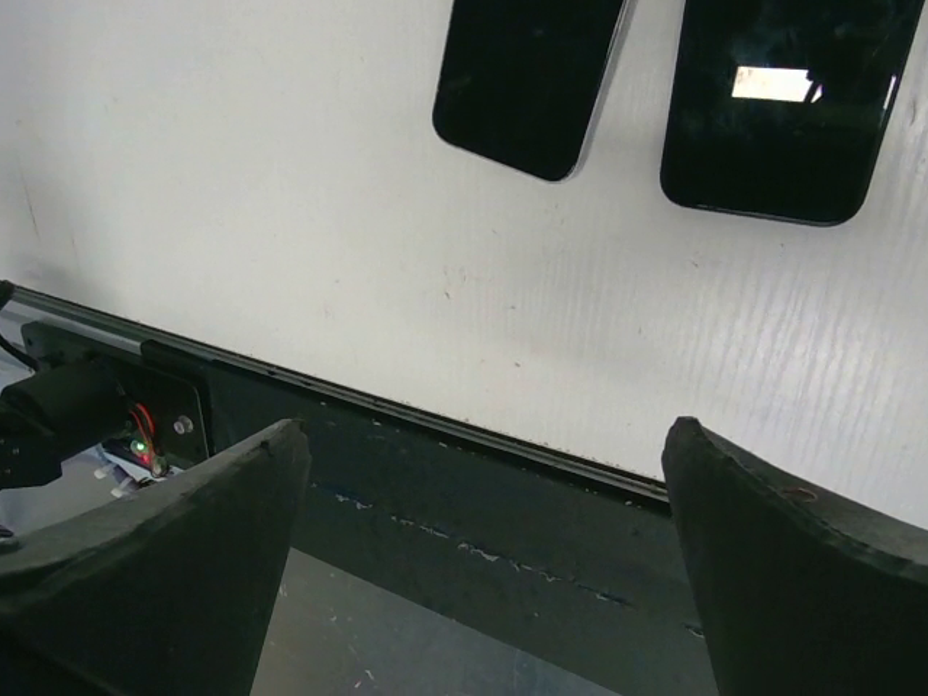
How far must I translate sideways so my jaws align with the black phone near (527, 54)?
1.9 centimeters right
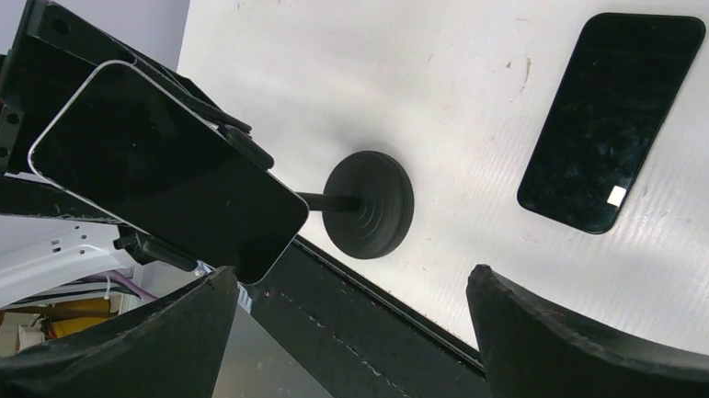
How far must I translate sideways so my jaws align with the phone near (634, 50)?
19.8 centimeters right
